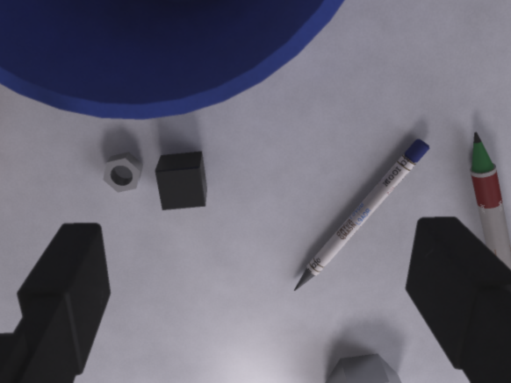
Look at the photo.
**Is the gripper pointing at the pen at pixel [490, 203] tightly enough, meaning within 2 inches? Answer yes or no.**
No.

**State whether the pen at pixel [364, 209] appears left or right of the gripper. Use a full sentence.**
To line up with the pen at pixel [364, 209], the gripper must shift right.

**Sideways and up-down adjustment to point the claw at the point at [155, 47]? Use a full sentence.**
Pointing the fingers straight at the point at [155, 47] calls for a shift of 1.0 inches left and 1.6 inches up.

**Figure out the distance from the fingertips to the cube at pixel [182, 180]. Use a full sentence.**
The cube at pixel [182, 180] sits 3.9 inches from the gripper's fingertips.

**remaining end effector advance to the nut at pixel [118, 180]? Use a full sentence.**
Counting only the direction the gripper points, the nut at pixel [118, 180] is ahead of the jaw tips by 4.3 inches.

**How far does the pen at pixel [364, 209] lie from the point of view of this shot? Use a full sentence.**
The pen at pixel [364, 209] appears at a camera distance of 8.4 inches.

